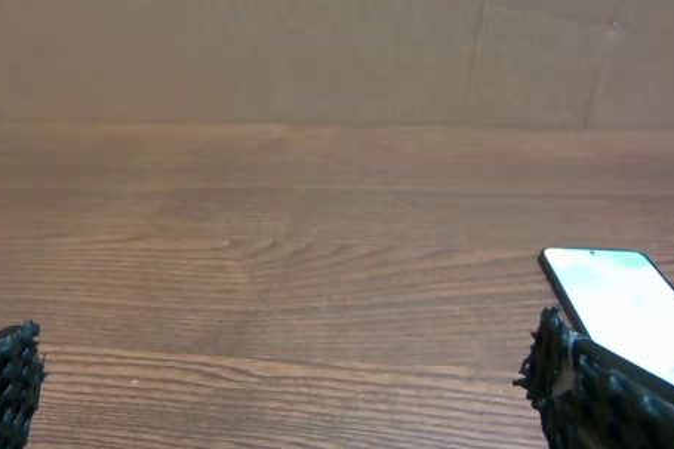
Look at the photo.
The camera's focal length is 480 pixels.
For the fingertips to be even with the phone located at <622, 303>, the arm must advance 0.182 m.
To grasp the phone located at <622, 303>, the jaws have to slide right.
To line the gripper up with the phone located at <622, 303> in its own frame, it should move 0.237 m to the right and 0.141 m down.
